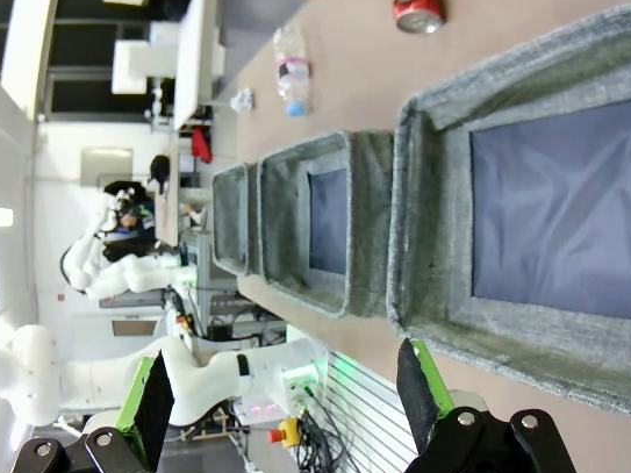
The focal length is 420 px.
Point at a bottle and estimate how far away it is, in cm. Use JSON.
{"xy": [291, 57], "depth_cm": 68.7}
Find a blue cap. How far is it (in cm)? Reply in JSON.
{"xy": [296, 108], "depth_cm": 69.3}
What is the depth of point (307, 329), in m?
0.749
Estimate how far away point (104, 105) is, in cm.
537.3
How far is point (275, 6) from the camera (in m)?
3.068
